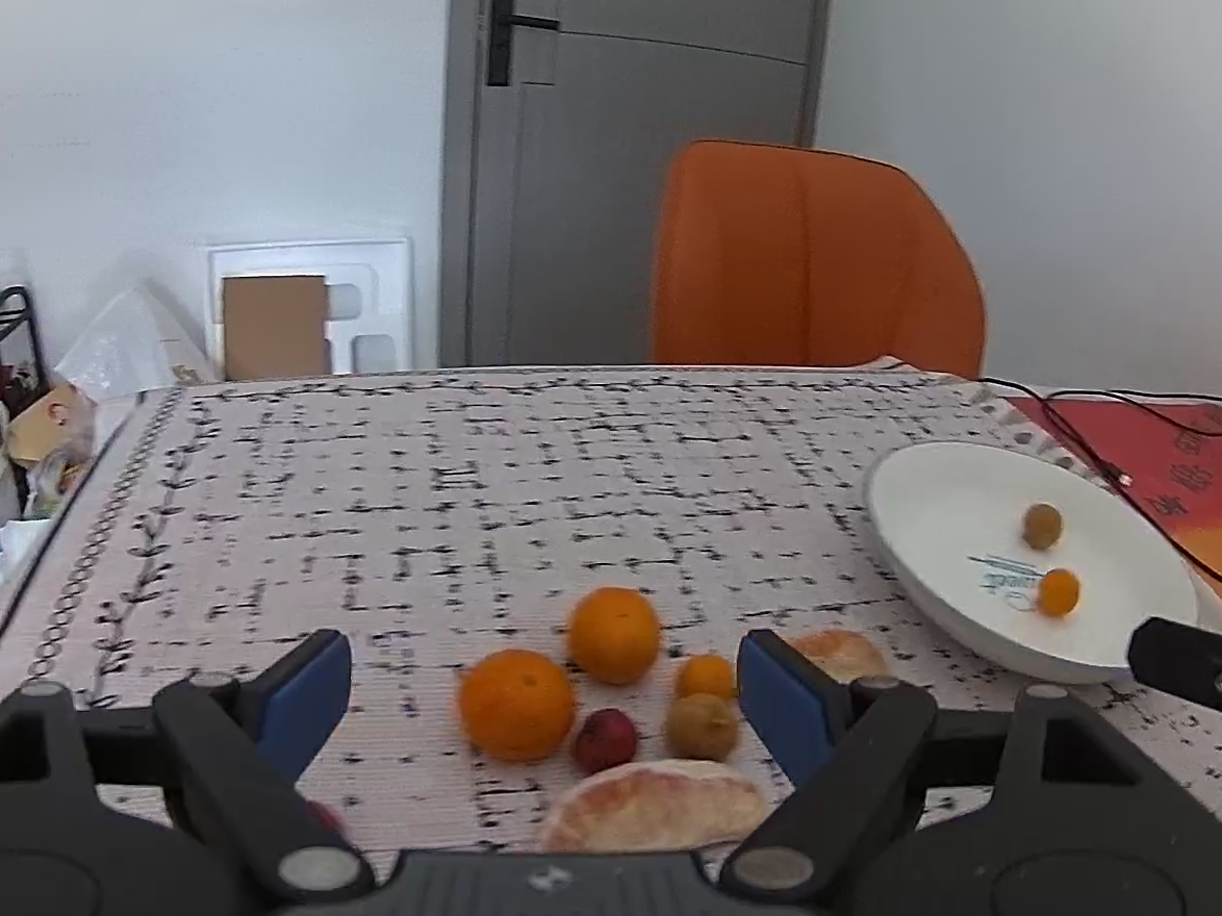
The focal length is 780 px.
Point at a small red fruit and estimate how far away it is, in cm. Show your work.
Pixel: (607, 741)
Edges: (572, 751), (636, 728)
Size in pixels = sqrt((636 - 572)^2 + (751 - 728)^2) = 68 px
Physical size ≈ 2.4 cm
Depth = focal length * physical size / size in pixels = 780 * 2.4 / 68 = 27.5 cm
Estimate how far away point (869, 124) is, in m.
1.48
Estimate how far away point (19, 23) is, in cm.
122.6
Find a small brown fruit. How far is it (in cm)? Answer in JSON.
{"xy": [702, 727], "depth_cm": 26.2}
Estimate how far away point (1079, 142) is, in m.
0.92
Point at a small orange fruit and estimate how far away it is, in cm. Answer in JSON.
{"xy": [706, 677], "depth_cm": 28.8}
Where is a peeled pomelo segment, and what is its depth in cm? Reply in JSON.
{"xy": [650, 810], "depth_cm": 23.5}
